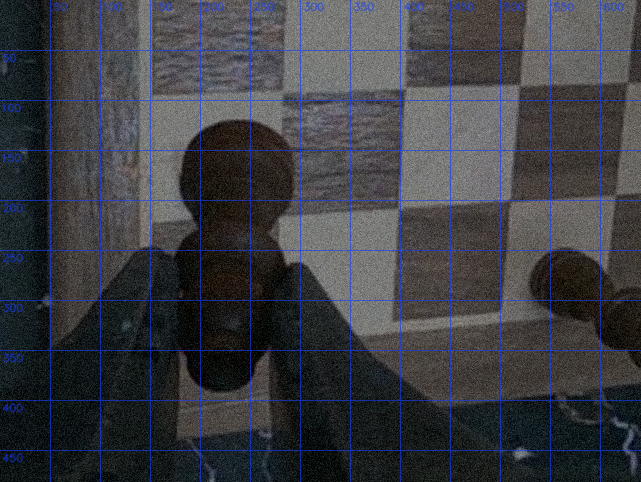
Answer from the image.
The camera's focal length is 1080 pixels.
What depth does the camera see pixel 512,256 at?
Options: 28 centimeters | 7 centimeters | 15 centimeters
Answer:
28 centimeters
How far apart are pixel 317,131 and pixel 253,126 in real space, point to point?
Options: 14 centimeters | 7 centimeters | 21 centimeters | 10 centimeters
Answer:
10 centimeters
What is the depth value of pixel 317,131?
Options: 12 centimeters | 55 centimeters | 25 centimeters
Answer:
25 centimeters
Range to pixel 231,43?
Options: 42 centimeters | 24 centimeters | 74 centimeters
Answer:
24 centimeters
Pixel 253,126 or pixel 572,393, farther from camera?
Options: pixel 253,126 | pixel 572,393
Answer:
pixel 572,393
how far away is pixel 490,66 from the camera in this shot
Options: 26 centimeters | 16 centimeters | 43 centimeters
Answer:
26 centimeters
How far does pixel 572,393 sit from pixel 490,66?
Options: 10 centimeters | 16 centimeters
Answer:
10 centimeters
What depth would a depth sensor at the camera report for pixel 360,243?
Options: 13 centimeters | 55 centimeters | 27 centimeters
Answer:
27 centimeters
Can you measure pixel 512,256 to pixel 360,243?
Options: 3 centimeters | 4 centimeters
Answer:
4 centimeters
